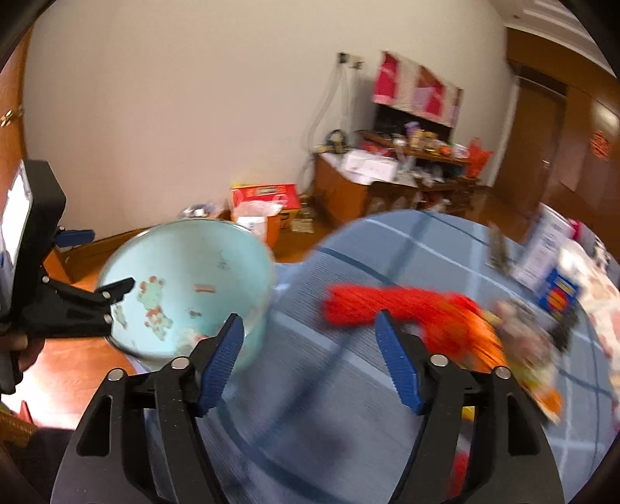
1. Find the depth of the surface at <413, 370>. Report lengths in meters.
0.069 m
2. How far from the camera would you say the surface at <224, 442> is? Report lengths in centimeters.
12.4 cm
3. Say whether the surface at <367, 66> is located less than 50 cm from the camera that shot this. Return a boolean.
False
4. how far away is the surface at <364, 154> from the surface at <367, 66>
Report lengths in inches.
27.1 in
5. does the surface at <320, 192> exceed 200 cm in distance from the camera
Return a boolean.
False
